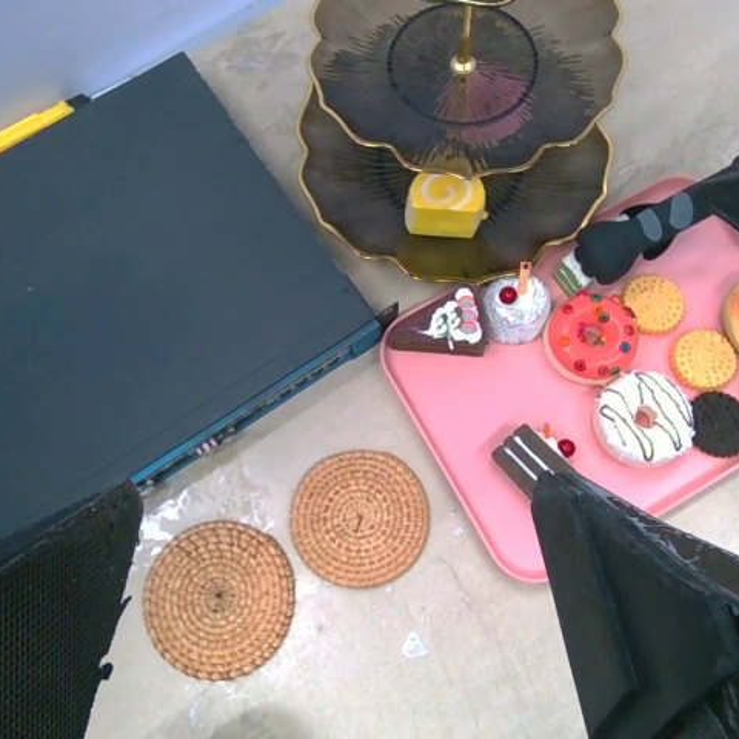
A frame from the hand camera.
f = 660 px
If a person has spotted the donut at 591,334, is looking leftward in the picture the right advice for finding the yellow cake at 447,199?
Answer:
Yes
Would a robot that believes the small round cake at 642,408 is further right than the yellow cake at 447,199 in this view be mistaken?
Answer:
No
Of right or left, which half of the picture contains the donut?
Answer:
Right
